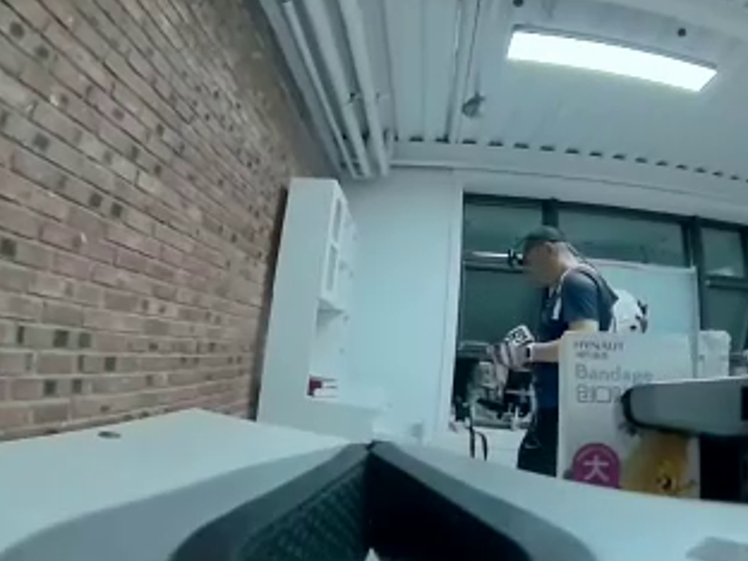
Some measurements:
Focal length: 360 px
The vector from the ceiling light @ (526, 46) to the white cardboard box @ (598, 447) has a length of 194.1cm.
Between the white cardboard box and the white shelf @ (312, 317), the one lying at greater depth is the white shelf.
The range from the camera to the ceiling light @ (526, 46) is 154.2cm.
